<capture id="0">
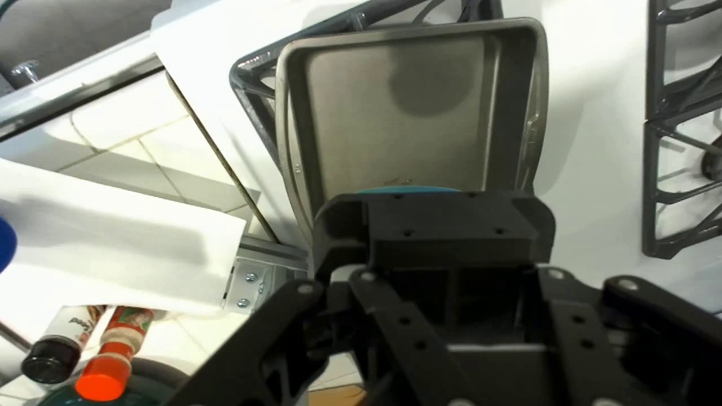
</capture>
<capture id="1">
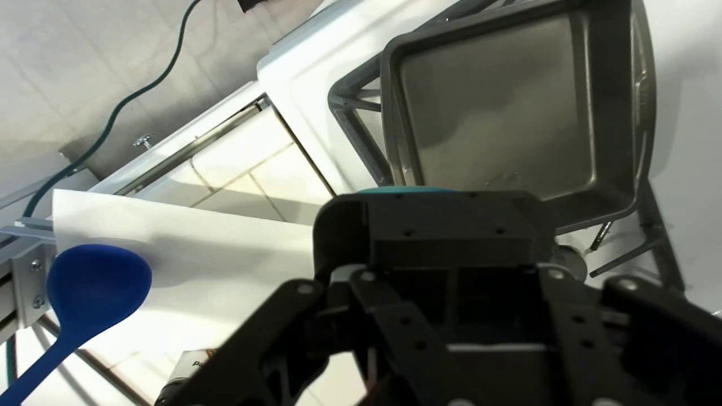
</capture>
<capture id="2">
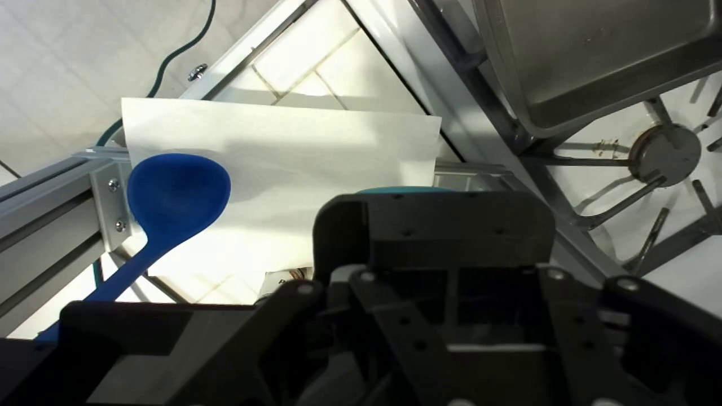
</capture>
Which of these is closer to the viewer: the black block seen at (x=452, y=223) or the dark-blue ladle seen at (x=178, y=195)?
The black block, I think.
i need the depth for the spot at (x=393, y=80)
41.1 centimeters, roughly.
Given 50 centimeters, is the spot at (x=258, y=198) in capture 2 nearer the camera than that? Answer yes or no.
Yes.
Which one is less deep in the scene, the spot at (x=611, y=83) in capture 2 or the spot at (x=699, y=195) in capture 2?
Should be the spot at (x=611, y=83) in capture 2.
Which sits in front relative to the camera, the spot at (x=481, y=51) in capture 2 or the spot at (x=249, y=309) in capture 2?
The spot at (x=249, y=309) in capture 2 is closest.
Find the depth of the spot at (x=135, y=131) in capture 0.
About 40.8 centimeters from the camera.
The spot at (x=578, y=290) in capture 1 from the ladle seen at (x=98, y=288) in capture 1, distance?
The distance is about 41.3 centimeters.
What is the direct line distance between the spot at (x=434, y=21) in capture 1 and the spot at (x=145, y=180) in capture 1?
35.8 centimeters or so.
